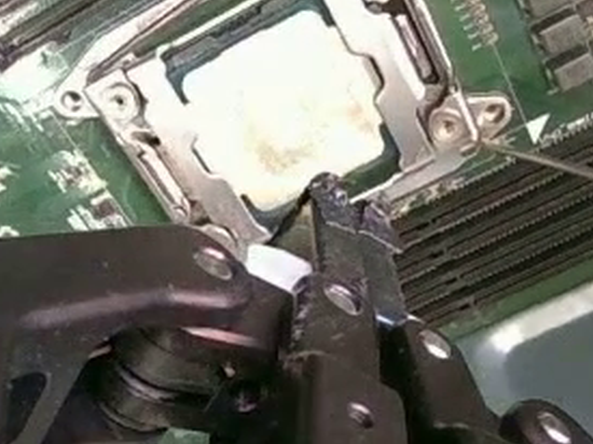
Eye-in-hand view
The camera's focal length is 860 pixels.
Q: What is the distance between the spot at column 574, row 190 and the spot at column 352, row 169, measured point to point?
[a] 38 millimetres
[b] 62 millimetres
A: b
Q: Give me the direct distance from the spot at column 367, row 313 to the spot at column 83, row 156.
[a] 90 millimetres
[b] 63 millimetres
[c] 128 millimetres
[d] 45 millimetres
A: c
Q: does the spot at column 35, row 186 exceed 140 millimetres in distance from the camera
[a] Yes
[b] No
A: a
